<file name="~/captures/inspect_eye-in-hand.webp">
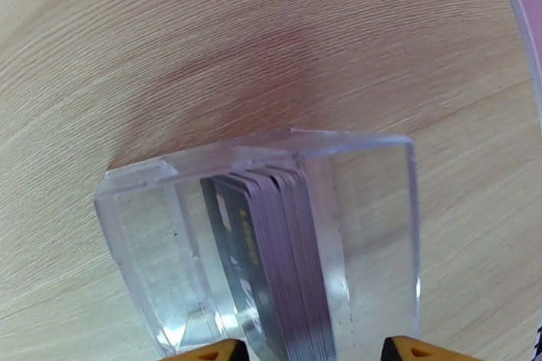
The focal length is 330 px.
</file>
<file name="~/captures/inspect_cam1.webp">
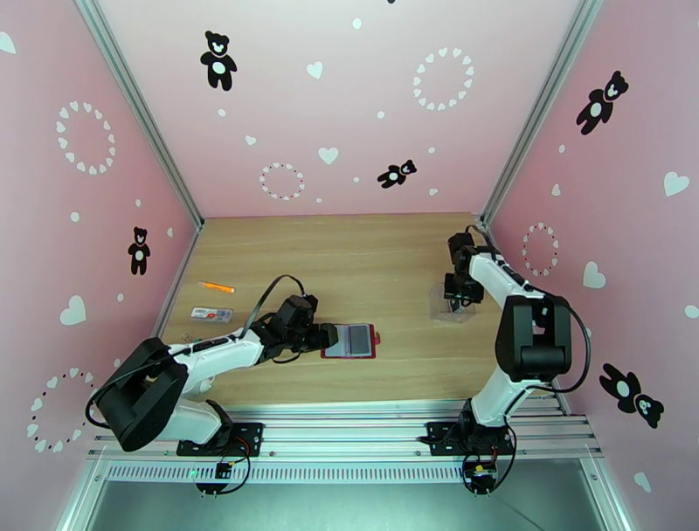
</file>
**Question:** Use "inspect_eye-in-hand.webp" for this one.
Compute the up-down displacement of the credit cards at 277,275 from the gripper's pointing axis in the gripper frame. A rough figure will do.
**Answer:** 1 inch up in the tool frame.

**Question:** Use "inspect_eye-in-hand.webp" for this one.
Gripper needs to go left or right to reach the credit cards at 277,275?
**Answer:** Easy: left.

